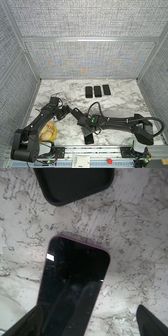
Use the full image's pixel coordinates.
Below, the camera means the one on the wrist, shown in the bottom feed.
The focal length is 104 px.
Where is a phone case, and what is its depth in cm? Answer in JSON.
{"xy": [74, 178], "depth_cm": 10.8}
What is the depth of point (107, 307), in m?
0.15
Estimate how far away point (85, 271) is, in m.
0.12
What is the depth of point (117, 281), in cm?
13.8
